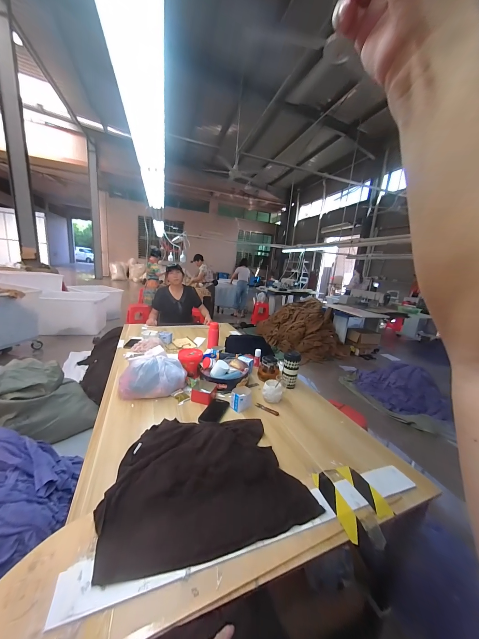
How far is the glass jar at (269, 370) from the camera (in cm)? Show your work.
Edges: (264, 356), (264, 382)
Physical size ≈ 14.2 cm
Apparent size = 382 − 356 = 26 px
Focal length ≈ 230 px
Distance = focal length × physical size / apparent size = 230 × 14.2 / 26 = 125.6 cm
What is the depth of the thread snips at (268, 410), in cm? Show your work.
Edges: (255, 404), (279, 415)
Physical size ≈ 11.7 cm
Apparent size = √((279 − 255)² + (415 − 404)²) = 26 px
Distance = focal length × physical size / apparent size = 230 × 11.7 / 26 = 103.5 cm
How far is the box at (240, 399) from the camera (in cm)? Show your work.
Edges: (240, 386), (240, 412)
Physical size ≈ 11.6 cm
Apparent size = 412 − 386 = 26 px
Distance = focal length × physical size / apparent size = 230 × 11.6 / 26 = 102.6 cm
